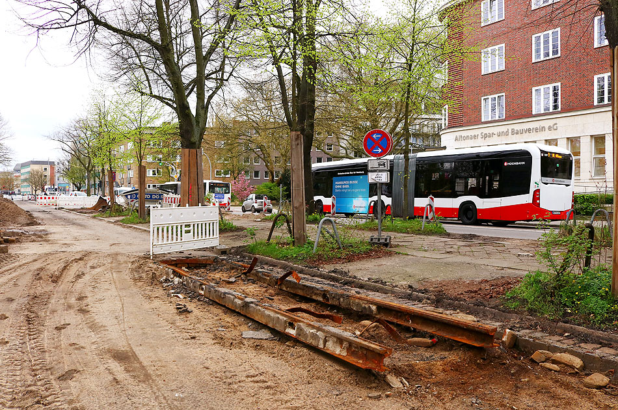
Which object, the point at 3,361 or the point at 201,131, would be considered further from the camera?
the point at 201,131

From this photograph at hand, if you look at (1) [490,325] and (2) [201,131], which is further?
(2) [201,131]

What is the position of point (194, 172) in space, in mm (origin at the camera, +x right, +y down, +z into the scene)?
(-3675, -1052, 14773)

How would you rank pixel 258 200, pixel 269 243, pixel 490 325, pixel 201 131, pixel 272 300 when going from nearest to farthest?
pixel 490 325 < pixel 272 300 < pixel 269 243 < pixel 201 131 < pixel 258 200

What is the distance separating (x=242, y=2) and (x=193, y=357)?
13.5m

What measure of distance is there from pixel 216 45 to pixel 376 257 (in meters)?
9.78

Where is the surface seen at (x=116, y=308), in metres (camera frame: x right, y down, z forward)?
(-2.45, 1.32, 5.87)

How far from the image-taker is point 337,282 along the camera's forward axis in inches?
290

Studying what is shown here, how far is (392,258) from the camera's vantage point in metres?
9.43

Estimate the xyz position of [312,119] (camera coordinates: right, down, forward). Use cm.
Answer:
(15, -359, 1934)

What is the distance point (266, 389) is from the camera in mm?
3436

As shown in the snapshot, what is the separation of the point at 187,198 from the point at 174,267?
6497 mm

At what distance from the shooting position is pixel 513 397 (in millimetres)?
3340

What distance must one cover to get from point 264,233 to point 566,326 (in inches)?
444

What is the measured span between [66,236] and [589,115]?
28.1m

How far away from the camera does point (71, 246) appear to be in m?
13.0

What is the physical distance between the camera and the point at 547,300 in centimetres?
507

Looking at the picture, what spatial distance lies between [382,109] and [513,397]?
28310mm

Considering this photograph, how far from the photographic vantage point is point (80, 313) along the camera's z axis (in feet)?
18.4

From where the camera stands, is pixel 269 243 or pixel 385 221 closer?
pixel 269 243

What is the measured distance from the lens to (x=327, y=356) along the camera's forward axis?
13.3ft

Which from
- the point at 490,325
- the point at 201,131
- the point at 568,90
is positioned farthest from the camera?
the point at 568,90

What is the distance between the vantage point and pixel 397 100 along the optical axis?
24500 millimetres
